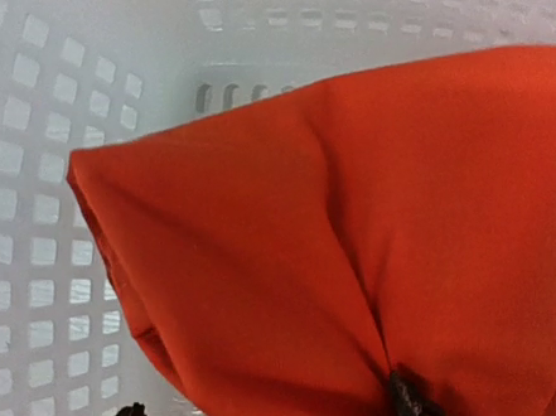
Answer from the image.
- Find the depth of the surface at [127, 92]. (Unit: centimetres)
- 12.4 cm
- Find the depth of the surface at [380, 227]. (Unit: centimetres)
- 9.9 cm
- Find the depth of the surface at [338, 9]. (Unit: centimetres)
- 12.0 cm
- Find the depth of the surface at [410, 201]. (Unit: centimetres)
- 9.8 cm
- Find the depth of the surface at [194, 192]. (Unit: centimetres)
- 9.1 cm
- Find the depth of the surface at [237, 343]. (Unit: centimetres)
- 8.6 cm
